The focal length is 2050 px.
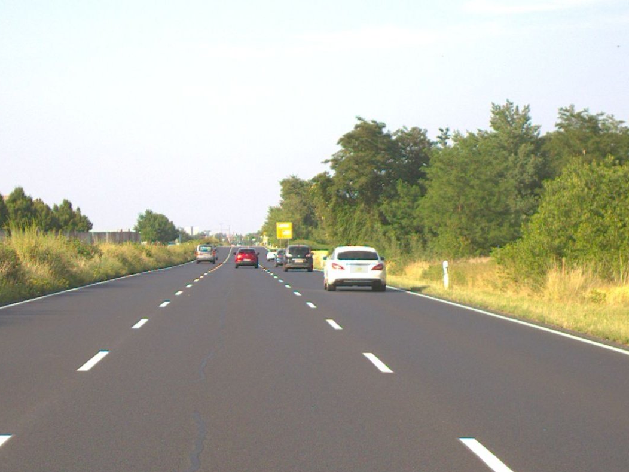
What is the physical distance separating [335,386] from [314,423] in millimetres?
3858

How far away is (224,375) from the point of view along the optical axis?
22448mm

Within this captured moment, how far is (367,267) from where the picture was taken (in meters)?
63.7

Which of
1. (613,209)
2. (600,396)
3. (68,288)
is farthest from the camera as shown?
(613,209)

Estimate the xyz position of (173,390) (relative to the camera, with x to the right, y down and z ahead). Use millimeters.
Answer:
(-1384, 1500, 20019)

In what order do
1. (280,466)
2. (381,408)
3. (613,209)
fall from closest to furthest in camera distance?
(280,466), (381,408), (613,209)

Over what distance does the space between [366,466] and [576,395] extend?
6752 mm

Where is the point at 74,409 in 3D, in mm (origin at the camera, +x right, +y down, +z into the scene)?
(-2104, 1509, 17889)

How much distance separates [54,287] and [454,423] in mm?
39496

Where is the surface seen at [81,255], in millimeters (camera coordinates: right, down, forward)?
(-8007, 652, 70161)

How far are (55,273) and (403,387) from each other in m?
39.3

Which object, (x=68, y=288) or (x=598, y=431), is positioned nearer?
(x=598, y=431)

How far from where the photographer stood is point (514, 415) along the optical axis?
17.4m

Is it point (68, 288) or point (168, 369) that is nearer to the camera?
point (168, 369)

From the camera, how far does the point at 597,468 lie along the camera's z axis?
45.2 ft

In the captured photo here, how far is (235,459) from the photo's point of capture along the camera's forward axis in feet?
45.9

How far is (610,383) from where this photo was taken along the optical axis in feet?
72.1

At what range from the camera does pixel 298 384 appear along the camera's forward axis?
21.0 m

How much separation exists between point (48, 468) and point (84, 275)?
55459 mm

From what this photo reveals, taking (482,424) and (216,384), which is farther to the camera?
(216,384)

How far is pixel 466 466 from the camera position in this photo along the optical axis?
13.8 metres

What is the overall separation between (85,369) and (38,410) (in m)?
5.50

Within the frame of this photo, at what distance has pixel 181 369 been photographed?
23605 mm
